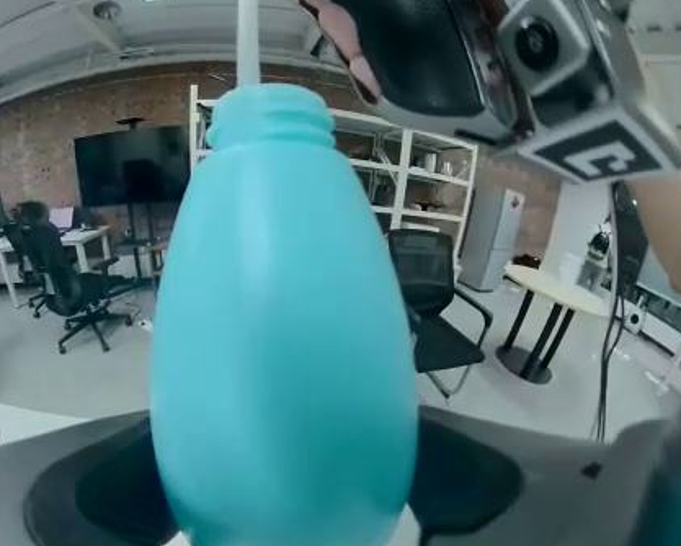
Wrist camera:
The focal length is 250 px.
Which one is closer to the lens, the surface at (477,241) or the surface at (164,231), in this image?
surface at (164,231)
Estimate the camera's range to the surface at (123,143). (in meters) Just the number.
1.57
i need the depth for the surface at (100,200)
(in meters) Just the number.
1.64
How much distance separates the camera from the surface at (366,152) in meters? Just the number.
2.86
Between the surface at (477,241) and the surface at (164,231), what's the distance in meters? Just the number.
4.18
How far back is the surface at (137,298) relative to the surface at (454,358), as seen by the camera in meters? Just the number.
0.79
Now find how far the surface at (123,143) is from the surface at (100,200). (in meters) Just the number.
0.61
